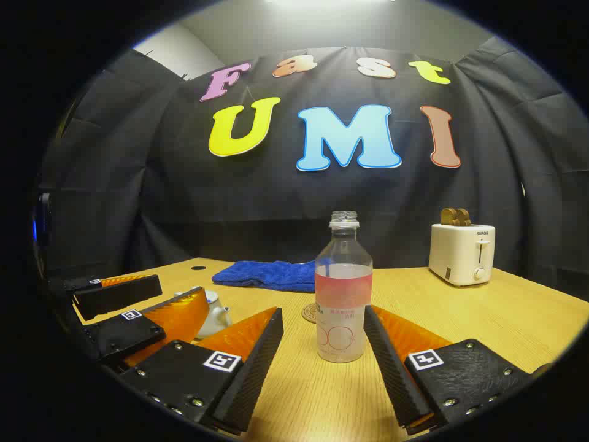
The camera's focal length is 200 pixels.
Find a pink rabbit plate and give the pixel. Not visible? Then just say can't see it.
can't see it
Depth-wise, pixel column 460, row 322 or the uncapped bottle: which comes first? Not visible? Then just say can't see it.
the uncapped bottle
